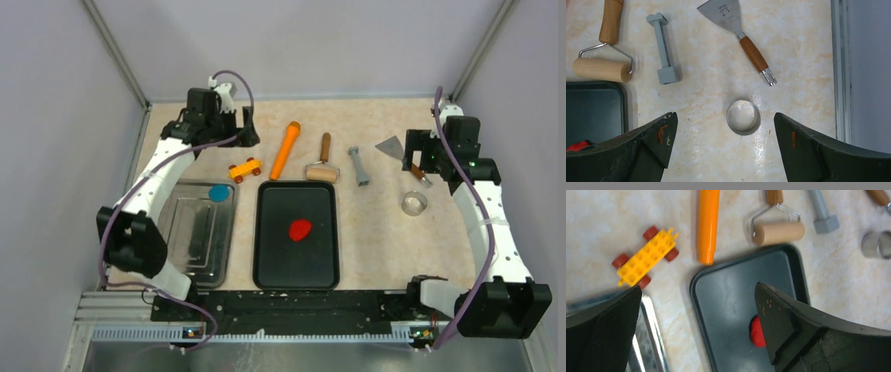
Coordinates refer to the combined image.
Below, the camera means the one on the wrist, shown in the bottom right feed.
left or right from the jaws to the dough seen at [755, 332]: Right.
jaw tips to the dough seen at [755, 332] forward along the gripper's pointing direction: 6.5 centimetres.
